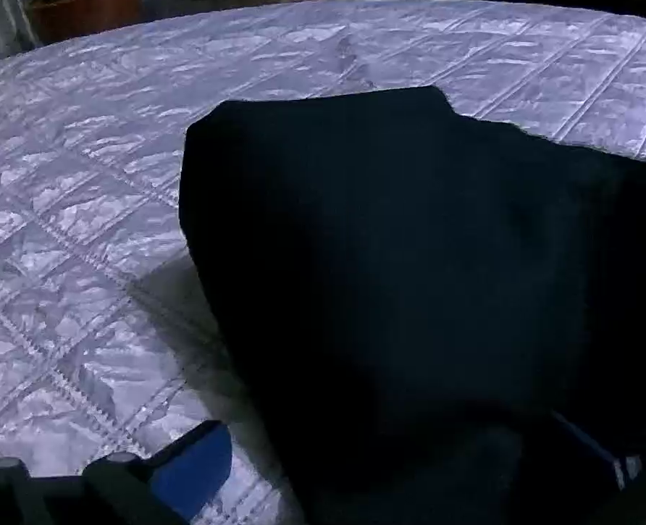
Input: What depth does the camera see point 552,69 at?
Output: ~15.8 in
Input: What is the Euclidean distance between point 552,69 and point 132,133?
Output: ~13.0 in
Input: Kindly provide the distance between point 240,30 and point 6,191.
Output: ~10.7 in
